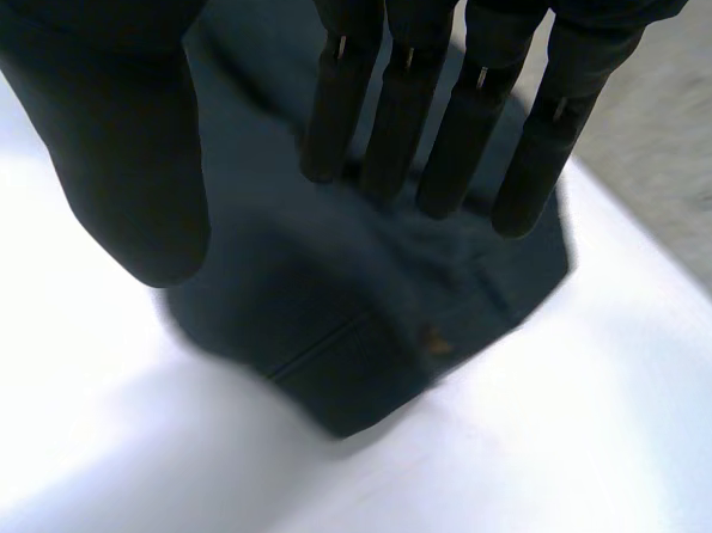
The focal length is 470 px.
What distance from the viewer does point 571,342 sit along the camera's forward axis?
0.356 m

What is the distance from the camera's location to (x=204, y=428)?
195mm

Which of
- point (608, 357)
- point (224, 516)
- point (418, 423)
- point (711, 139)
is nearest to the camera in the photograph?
point (224, 516)

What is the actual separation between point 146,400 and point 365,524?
105 mm

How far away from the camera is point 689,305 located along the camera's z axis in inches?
20.59

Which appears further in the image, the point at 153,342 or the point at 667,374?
the point at 667,374

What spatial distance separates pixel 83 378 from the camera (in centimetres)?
18.7

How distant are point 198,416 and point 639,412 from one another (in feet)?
1.018

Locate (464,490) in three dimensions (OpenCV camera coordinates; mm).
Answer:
(53, 110, 231)

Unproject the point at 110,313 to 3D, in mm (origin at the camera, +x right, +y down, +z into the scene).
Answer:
(-109, 21, 207)

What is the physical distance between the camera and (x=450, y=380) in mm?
272

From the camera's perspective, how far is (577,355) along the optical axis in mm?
348

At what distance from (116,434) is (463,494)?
160 millimetres

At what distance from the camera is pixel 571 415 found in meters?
0.303

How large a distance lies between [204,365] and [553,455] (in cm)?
20.3

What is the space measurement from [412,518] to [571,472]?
117 mm

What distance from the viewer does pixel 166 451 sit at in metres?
0.184

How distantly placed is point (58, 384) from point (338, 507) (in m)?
0.125

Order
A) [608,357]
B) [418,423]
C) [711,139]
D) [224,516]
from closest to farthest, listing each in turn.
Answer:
[224,516]
[418,423]
[608,357]
[711,139]

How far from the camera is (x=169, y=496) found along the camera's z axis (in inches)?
6.89

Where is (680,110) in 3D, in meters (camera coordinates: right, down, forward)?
(0.385, -0.186, 0.561)

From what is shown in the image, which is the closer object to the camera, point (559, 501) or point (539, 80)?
point (559, 501)

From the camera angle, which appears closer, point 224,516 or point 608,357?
point 224,516
